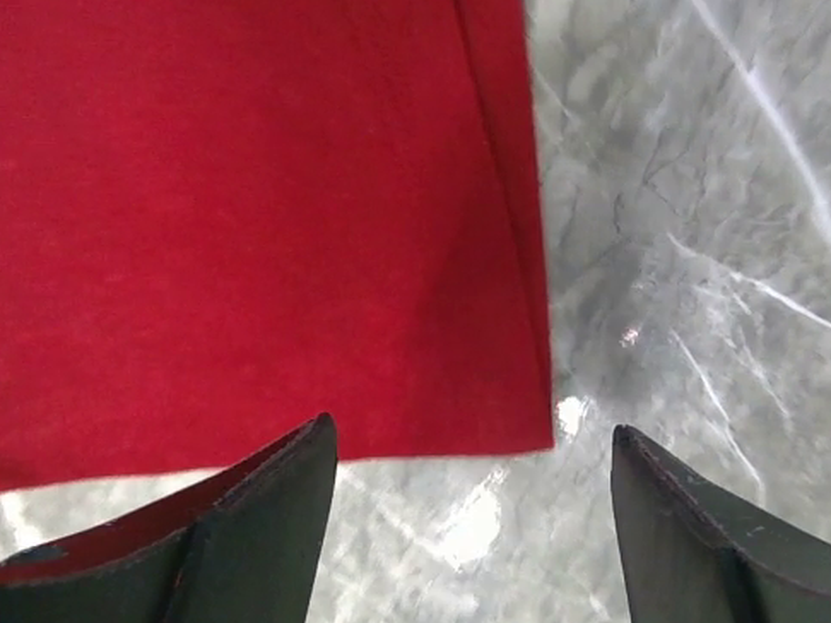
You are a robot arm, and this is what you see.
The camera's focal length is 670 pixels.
lateral offset of the red cloth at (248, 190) from the gripper fingers in inches?

2.4 inches to the left.

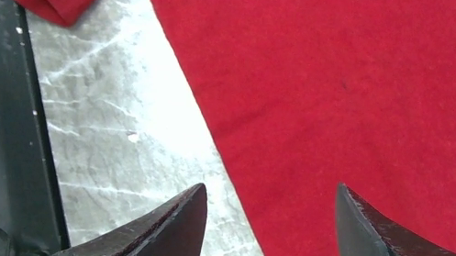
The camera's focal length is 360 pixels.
lateral offset of the red cloth at (391, 64) from the gripper fingers in inches?

3.7 inches to the right.

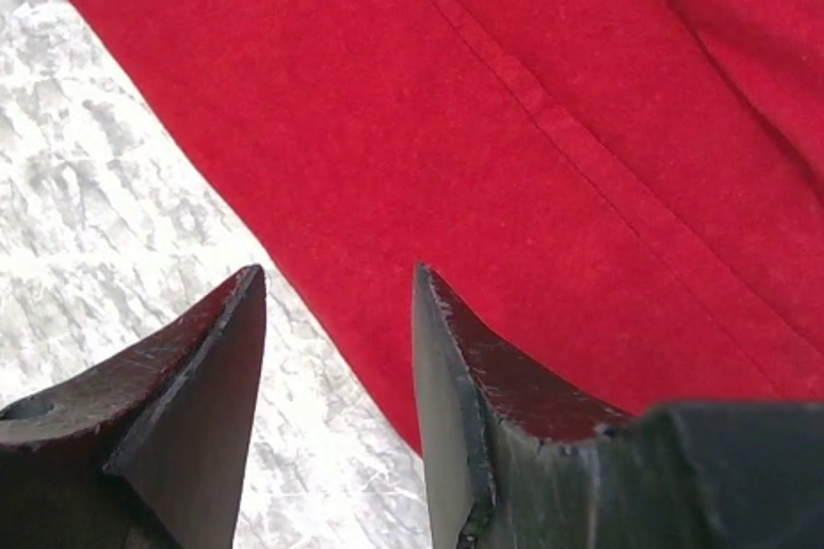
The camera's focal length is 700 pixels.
lateral offset of the red cloth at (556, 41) from the gripper fingers in inches?

2.8 inches to the right.

